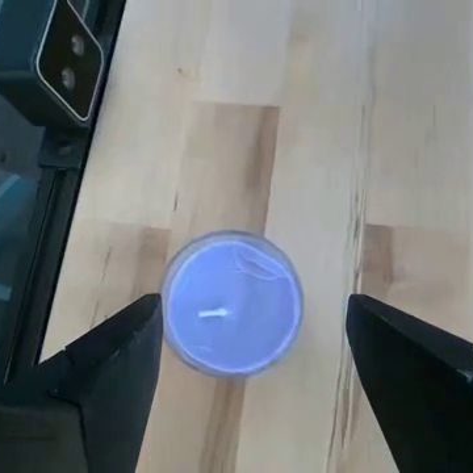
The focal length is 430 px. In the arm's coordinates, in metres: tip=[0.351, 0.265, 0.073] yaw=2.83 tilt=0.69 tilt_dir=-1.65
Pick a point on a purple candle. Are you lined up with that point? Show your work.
Purple candle: pixel (231, 302)
Where the gripper would land, going straight down: (276, 327)
Error right in the picture ≈ -0.016 m
Error up in the picture ≈ 0.010 m
Picture right, in the arm's axes = (cos(yaw), sin(yaw)) = (cos(2.83), sin(2.83)) = (-0.952, 0.307)
Picture up, in the arm's axes = (-sin(yaw), cos(yaw)) = (-0.307, -0.952)
Move = error right × picture right + error up × picture up = -0.016 × (-0.952, 0.307) + 0.010 × (-0.307, -0.952) = (0.012, -0.014) m
Target = tip + move = (0.351, 0.265) + (0.012, -0.014) = (0.363, 0.251) m
Length of the move = √(0.012² + (-0.014)²) = 0.018 m
Lined up (within 0.02 m)? 0.018 < 0.02, so yes
